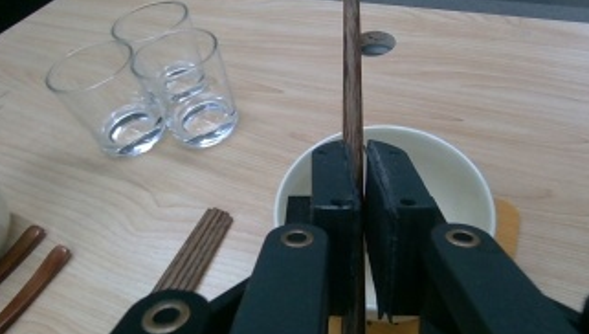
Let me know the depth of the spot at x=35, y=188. The depth is 38.1 centimetres.
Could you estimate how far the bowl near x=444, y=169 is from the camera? The depth is 24.3 centimetres.
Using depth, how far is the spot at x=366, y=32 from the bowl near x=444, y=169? Straight line: 26.3 centimetres.
